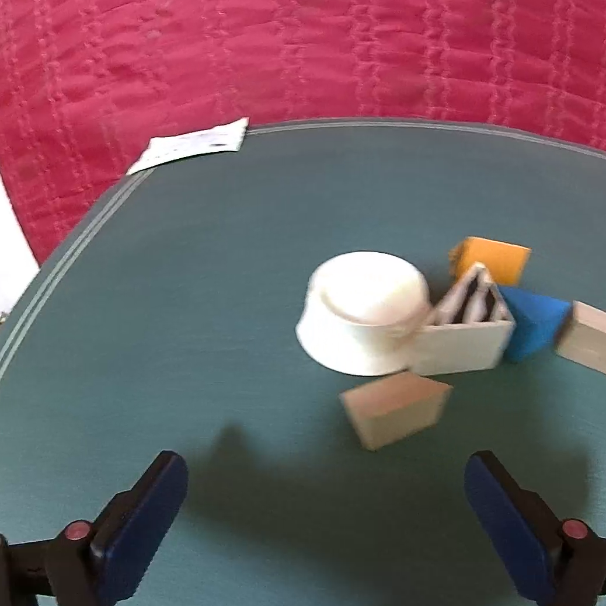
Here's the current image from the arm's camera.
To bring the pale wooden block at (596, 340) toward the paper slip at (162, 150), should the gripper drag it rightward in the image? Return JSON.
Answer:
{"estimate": "no"}
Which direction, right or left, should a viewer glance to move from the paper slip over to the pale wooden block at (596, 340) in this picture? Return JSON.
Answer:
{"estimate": "right"}
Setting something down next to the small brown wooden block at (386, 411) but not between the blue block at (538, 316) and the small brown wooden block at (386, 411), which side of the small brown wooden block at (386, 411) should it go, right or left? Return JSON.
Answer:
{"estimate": "left"}
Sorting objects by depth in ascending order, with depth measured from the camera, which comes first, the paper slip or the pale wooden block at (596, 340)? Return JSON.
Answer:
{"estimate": "the pale wooden block"}
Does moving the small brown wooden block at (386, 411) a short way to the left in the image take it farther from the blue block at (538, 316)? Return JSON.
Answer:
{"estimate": "yes"}
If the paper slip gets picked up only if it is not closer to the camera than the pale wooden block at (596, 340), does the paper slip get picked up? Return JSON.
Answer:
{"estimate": "yes"}
